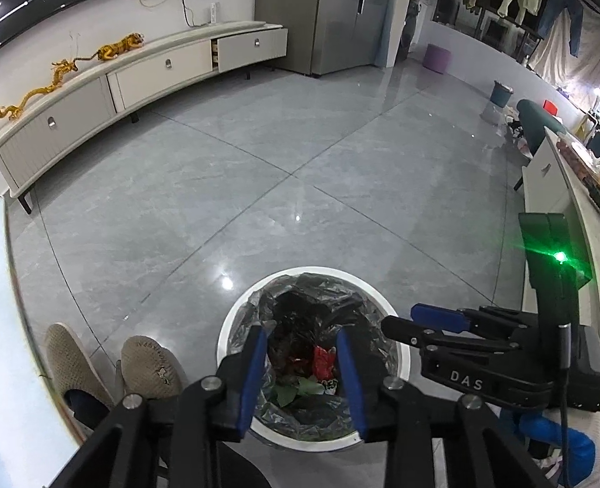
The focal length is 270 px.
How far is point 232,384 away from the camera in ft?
0.272

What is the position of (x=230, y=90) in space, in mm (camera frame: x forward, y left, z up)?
(1388, 418, 929)

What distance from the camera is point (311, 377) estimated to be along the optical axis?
1.401 feet

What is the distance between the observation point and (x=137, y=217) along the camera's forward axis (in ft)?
2.474

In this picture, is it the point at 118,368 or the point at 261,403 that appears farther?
the point at 118,368

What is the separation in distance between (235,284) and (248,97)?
115.8 centimetres

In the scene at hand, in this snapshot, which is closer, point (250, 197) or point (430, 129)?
point (250, 197)

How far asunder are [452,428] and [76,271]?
0.931 metres

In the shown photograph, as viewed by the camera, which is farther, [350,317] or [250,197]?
[250,197]

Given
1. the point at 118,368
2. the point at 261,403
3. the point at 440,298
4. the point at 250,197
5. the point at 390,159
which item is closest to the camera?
the point at 261,403

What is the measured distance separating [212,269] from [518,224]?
4.096 feet

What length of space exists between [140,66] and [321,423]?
57.14 inches

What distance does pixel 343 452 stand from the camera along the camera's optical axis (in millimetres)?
423

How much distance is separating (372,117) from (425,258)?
2.952 ft

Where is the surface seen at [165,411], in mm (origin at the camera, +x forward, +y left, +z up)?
(68, 46, -55)

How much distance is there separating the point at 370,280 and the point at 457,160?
36.59 inches

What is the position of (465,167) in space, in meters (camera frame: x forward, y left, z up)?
(1.111, -0.820, 0.394)

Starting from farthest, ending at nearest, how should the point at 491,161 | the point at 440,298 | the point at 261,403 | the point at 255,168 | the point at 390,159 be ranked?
the point at 491,161 > the point at 390,159 > the point at 255,168 > the point at 440,298 > the point at 261,403

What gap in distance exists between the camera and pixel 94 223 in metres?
0.729

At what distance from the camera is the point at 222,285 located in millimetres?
639

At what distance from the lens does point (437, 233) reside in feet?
2.651

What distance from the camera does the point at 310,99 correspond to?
4.457 ft

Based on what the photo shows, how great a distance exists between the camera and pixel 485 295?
68.0cm
